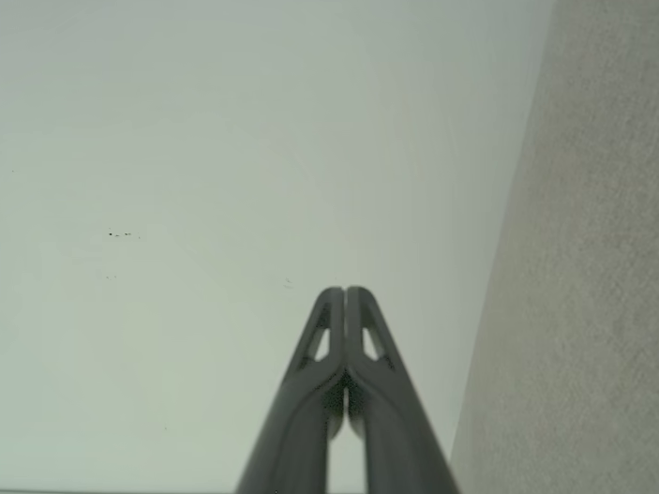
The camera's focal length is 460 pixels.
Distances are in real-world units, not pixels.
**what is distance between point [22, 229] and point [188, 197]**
25.3cm

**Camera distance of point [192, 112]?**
59.9cm

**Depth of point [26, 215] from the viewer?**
66.0cm

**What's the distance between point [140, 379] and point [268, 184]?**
42.2cm

